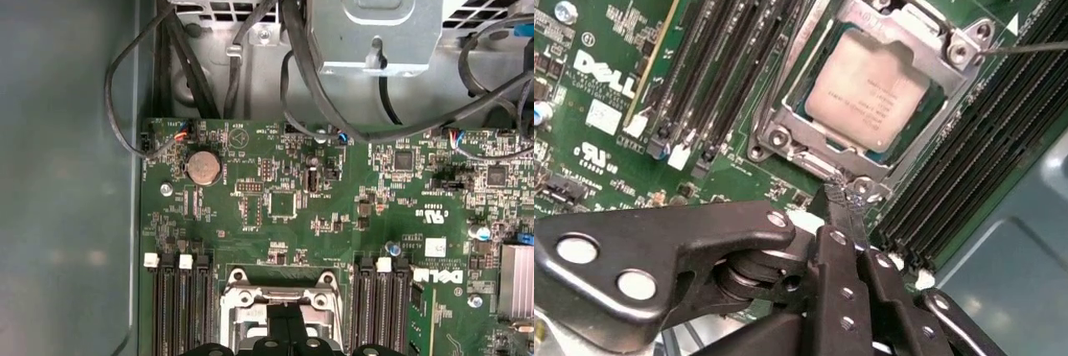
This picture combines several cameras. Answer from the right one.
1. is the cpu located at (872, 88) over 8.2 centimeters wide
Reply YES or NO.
NO
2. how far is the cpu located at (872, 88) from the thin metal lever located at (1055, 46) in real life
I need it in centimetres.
6.6 centimeters
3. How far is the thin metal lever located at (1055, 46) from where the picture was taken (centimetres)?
13.5 centimeters
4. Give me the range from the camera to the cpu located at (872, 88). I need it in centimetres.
17.4 centimeters
